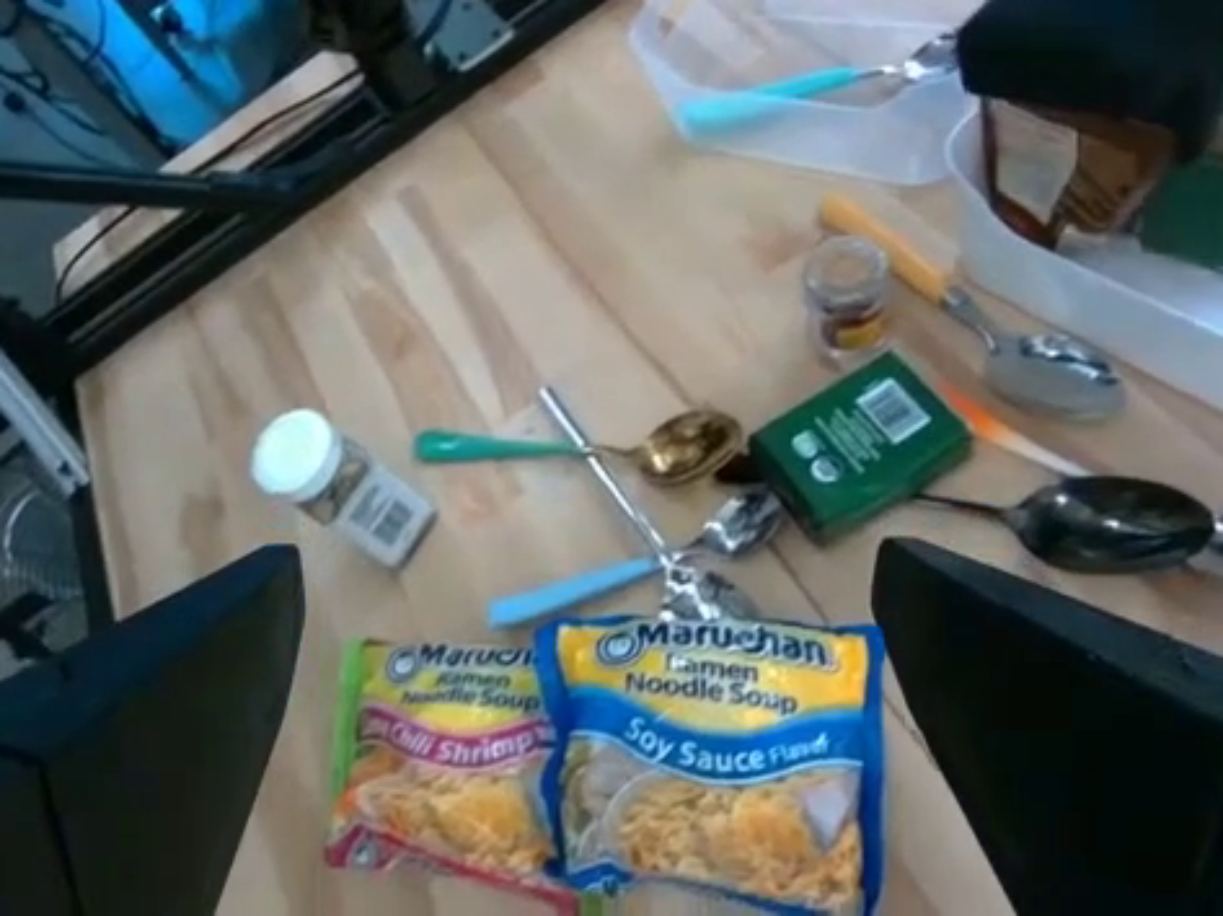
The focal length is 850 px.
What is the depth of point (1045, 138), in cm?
34.8
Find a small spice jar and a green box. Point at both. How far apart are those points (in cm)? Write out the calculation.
Small spice jar: pixel (316, 467), depth ≈ 39.7 cm
Green box: pixel (862, 446), depth ≈ 37.9 cm
Offset across the image ≈ 25.0 cm
Depth offset = 39.7 - 37.9 = 1.8 cm
Total distance = √(offset across the image² + depth offset²) = √(25.0² + 1.8²) = 25.1 cm
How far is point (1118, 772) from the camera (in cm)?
7.5
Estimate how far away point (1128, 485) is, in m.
0.34
